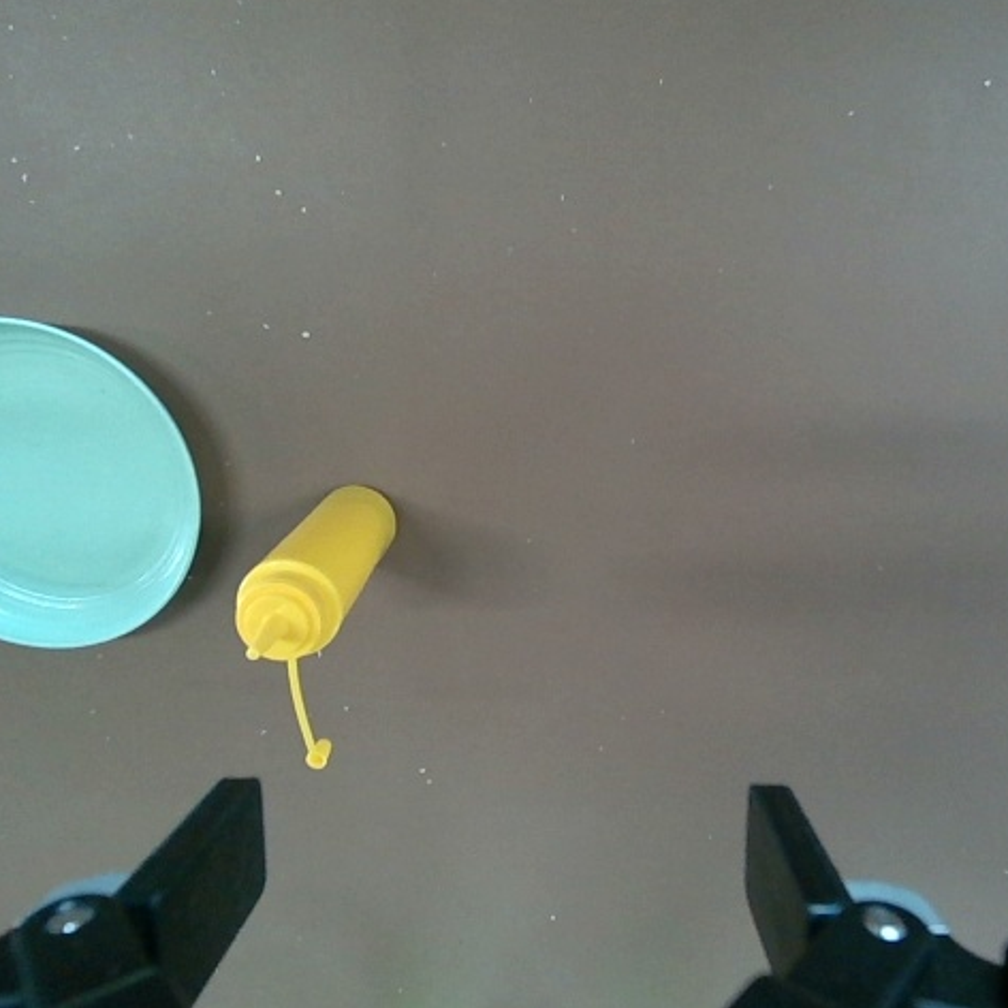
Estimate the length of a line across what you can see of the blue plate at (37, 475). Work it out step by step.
Physical span ≈ 19.6 cm
Edge pixels: (39, 325), (39, 646)
Span in pixels = 646 - 325 = 321 px
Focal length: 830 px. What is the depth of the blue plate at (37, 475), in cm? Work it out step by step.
Distance = focal length × physical span / span in pixels = 830 × 19.6 / 321 = 50.7 cm
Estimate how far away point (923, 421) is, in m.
0.486
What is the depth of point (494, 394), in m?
0.480
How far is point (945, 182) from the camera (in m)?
0.448
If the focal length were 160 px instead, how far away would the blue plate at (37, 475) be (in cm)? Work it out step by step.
Distance = focal length × physical span / span in pixels = 160 × 19.6 / 321 = 9.8 cm
